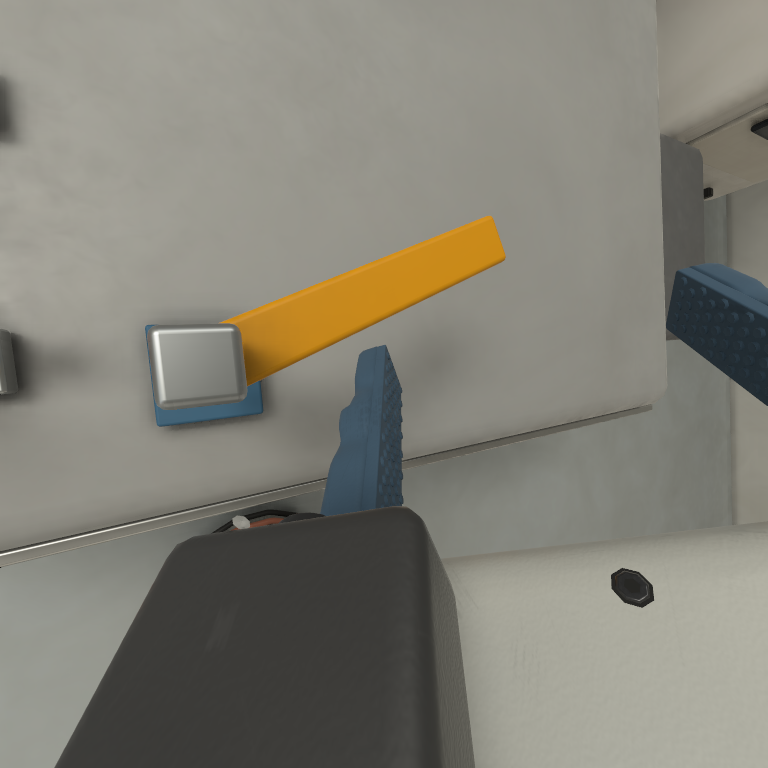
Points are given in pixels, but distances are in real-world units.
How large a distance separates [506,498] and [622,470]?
94.5 centimetres

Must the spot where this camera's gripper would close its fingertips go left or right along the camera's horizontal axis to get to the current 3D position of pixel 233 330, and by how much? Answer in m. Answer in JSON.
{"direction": "left", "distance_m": 0.060}

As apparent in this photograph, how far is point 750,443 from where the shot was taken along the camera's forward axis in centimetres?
260.5

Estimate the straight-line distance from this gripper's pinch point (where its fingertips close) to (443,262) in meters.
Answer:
0.125

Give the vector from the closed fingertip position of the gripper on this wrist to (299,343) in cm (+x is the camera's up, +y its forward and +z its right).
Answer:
(1.5, 5.3, -5.1)

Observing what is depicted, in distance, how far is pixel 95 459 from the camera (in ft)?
0.971

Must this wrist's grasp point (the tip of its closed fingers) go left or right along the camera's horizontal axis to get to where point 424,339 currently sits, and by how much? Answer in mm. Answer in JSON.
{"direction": "right", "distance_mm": 48}

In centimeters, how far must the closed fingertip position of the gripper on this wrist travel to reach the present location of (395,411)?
2.6

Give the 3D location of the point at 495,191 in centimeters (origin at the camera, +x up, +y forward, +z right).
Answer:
(27.6, 49.1, 16.0)

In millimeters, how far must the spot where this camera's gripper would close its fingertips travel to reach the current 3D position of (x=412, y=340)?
304

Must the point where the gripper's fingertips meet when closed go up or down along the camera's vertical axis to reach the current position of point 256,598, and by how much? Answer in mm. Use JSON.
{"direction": "down", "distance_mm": 27}

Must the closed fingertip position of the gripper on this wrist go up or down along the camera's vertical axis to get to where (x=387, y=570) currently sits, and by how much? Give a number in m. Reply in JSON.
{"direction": "down", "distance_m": 0.024}

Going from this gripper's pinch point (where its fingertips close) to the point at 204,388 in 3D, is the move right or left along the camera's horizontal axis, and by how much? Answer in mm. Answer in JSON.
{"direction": "left", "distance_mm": 68}

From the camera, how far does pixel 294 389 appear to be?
0.370m

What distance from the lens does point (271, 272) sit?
0.357m

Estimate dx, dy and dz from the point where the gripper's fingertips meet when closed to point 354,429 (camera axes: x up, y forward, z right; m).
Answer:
(-0.020, -0.040, -0.013)

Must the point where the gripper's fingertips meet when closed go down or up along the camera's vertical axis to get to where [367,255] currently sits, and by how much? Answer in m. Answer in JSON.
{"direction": "up", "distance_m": 0.144}

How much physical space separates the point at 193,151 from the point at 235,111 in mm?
62

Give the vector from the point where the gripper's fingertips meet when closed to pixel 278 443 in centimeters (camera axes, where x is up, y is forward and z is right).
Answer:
(-7.0, 22.7, -11.7)

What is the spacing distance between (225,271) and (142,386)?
0.433 feet
